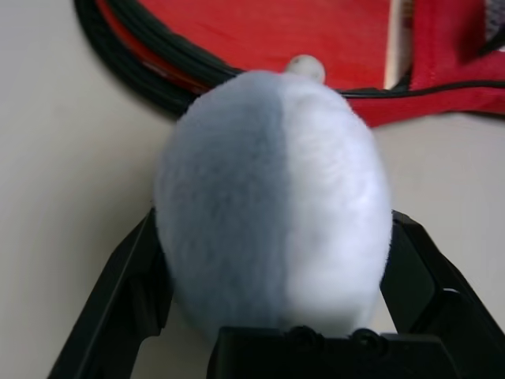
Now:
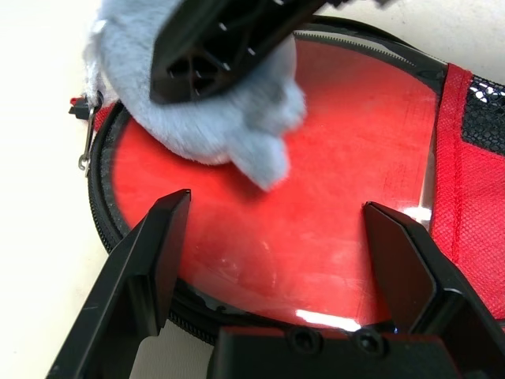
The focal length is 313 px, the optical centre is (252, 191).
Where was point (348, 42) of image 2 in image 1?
out of view
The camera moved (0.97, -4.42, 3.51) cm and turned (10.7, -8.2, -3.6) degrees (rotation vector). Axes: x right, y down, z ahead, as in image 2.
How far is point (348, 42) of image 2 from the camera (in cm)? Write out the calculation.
In image 1: out of view, so can't triangulate
Estimated depth ≈ 18.0 cm
